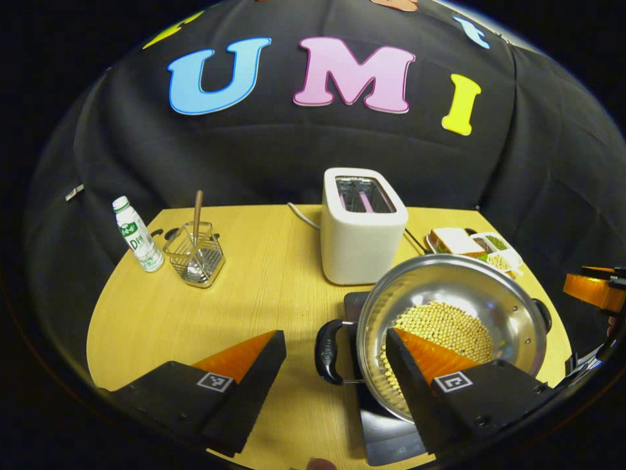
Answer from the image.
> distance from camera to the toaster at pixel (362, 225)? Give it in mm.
270 millimetres
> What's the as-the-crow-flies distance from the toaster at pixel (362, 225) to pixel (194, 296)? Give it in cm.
34.5 centimetres
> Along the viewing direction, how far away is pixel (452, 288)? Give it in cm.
24.7 centimetres
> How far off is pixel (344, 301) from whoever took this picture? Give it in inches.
11.2 inches
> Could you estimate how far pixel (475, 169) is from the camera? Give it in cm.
59.6 centimetres
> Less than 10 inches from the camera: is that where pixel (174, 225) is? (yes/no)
No
